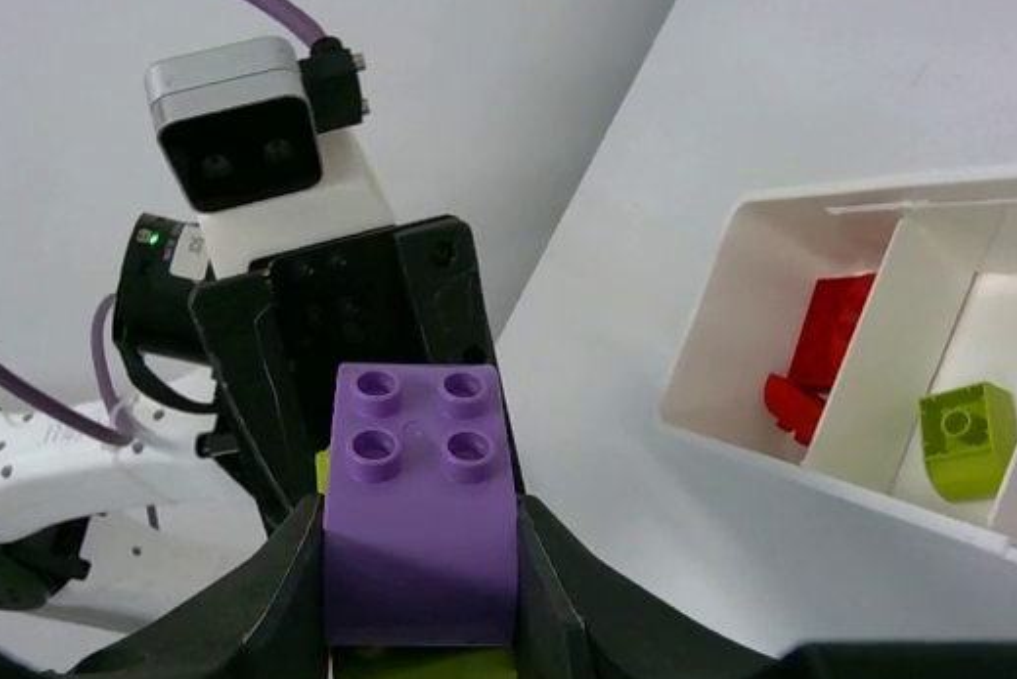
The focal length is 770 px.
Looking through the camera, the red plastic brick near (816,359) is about 42 cm away.
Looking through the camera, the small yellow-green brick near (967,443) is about 34 cm away.
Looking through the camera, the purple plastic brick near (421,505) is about 12 cm away.
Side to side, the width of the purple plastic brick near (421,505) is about 3 cm.
